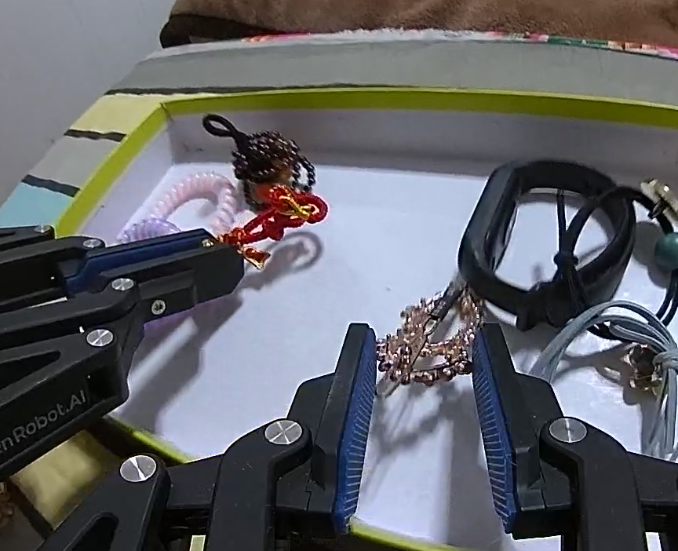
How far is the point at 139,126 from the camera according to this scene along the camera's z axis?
0.232 meters

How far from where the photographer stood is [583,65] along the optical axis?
20.4 cm

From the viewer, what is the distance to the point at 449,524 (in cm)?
11.4

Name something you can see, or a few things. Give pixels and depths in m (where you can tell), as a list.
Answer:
- rose-gold bead bracelet [431, 340]
- teal bead [672, 249]: 0.125 m
- pale blue-grey hair tie [651, 375]
- black wristband [541, 242]: 0.157 m

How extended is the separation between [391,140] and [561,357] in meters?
0.113

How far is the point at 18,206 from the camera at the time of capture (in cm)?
29.4

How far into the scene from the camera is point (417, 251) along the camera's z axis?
0.559 feet

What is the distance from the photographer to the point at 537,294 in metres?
0.126

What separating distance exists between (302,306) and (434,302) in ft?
0.163

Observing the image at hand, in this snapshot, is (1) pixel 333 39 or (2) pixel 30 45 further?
(2) pixel 30 45

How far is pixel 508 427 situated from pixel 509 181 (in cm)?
9.9

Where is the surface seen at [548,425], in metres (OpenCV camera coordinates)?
(0.036, 0.028, 0.077)

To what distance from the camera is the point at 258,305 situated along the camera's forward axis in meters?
0.178

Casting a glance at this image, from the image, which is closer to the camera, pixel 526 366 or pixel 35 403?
pixel 35 403

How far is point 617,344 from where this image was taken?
126 mm

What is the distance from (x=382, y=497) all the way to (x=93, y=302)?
0.305 feet

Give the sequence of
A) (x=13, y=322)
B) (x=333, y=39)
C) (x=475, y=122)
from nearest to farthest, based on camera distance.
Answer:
(x=13, y=322) < (x=475, y=122) < (x=333, y=39)

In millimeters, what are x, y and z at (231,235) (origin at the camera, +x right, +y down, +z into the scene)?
(-39, -14, 173)
